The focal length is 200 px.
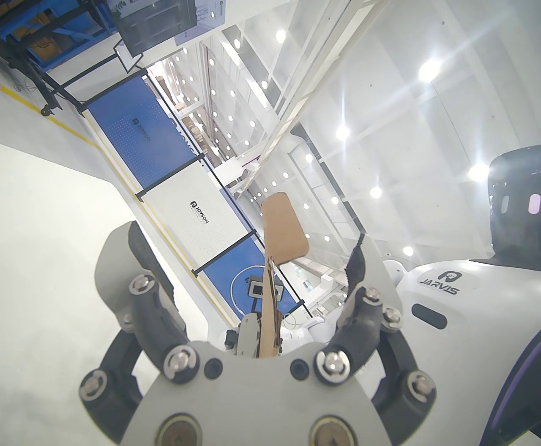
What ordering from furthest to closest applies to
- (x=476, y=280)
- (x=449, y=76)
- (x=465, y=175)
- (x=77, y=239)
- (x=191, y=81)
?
(x=191, y=81)
(x=465, y=175)
(x=449, y=76)
(x=77, y=239)
(x=476, y=280)

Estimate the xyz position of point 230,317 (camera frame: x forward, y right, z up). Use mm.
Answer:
(3242, -454, -1471)

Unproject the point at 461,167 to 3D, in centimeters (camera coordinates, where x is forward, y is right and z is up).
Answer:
(309.5, 333.4, 97.4)

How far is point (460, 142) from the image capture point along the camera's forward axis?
2.903 metres

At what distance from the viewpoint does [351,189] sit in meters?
5.255

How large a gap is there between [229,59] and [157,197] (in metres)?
4.203

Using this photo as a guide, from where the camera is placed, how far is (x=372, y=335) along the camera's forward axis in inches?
2.72

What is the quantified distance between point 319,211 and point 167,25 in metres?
5.715

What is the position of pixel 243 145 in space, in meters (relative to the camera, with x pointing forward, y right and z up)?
(7.095, -0.545, 2.867)

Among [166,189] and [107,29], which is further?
[166,189]

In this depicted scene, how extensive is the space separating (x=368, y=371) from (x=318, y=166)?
5844 millimetres

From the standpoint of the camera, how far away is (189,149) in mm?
3069

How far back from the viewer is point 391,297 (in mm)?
83

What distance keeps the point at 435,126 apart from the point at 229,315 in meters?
4.491

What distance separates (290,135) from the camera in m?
5.845

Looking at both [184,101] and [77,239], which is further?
[184,101]

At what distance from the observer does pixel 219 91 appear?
6.052m

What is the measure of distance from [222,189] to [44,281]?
309.6 cm

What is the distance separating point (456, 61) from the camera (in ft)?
7.676

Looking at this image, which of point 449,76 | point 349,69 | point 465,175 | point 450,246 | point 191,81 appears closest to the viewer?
point 449,76

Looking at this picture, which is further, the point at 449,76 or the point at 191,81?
the point at 191,81

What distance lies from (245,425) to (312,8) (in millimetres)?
4741

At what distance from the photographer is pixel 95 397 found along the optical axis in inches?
2.18
